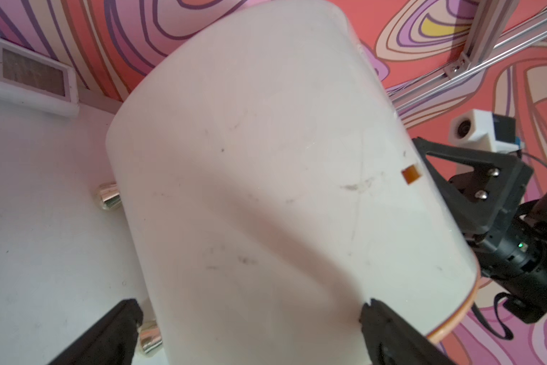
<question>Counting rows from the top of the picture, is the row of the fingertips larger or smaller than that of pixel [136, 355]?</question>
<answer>smaller</answer>
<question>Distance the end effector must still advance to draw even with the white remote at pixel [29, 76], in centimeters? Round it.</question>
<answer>roughly 16 cm</answer>
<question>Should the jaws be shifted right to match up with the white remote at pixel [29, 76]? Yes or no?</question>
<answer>no</answer>
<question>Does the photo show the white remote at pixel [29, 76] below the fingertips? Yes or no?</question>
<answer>no</answer>
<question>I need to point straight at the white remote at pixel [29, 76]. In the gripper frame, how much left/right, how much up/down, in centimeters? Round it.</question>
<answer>left: 19 cm, up: 7 cm</answer>
